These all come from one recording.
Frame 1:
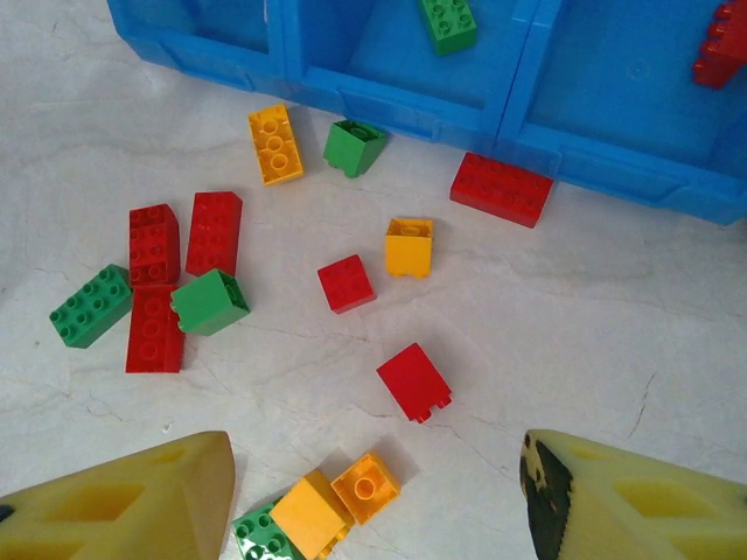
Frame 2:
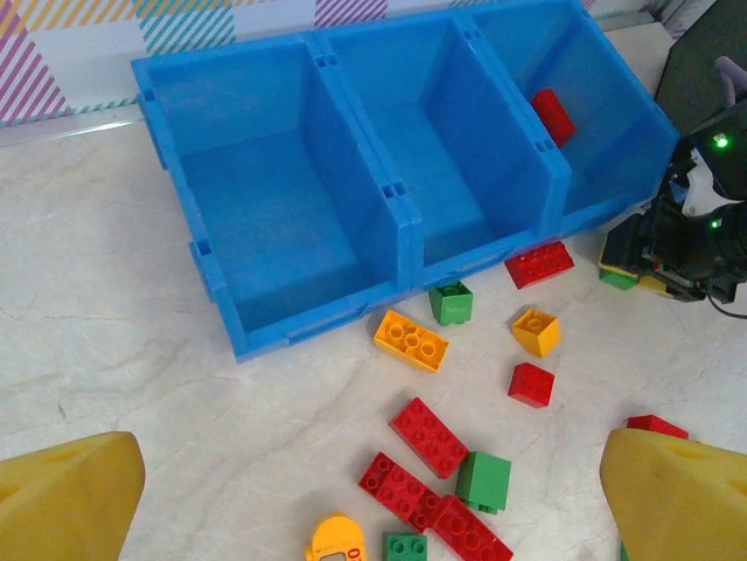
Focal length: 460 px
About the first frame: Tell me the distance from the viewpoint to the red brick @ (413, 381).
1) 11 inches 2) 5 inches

1)

